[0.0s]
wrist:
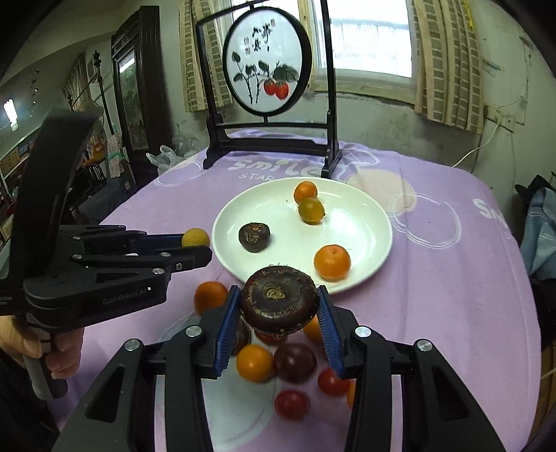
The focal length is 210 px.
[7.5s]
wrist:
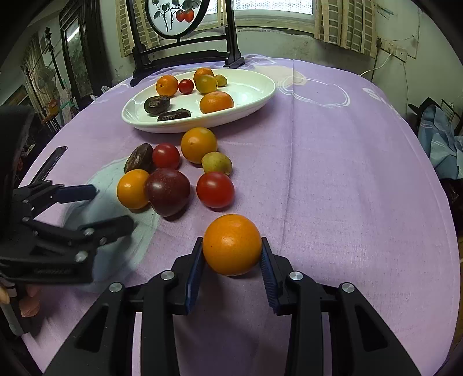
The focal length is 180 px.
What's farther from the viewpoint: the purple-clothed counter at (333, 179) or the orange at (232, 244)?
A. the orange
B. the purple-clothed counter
B
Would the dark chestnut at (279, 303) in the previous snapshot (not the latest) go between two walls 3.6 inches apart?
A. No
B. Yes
B
